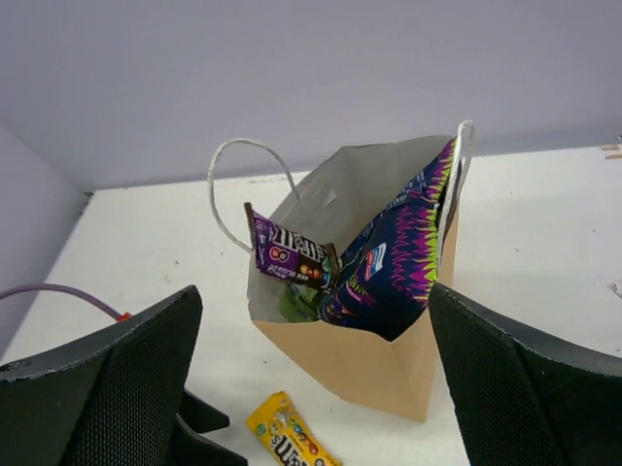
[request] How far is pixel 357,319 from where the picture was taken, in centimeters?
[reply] Maybe 32.2cm.
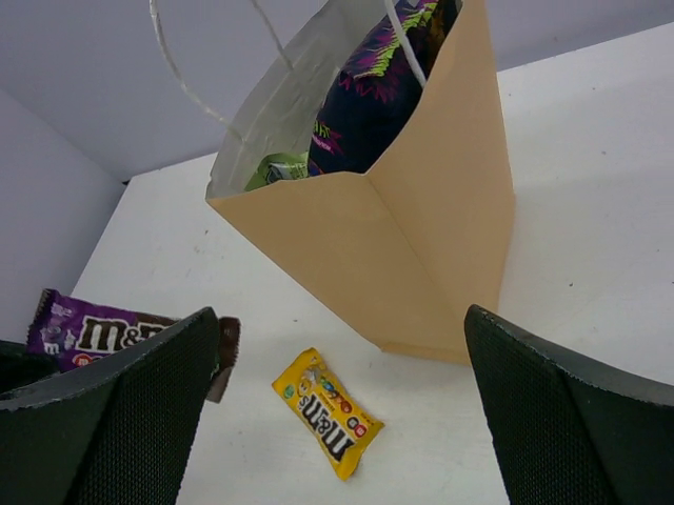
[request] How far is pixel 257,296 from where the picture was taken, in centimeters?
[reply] Maybe 56.9cm.
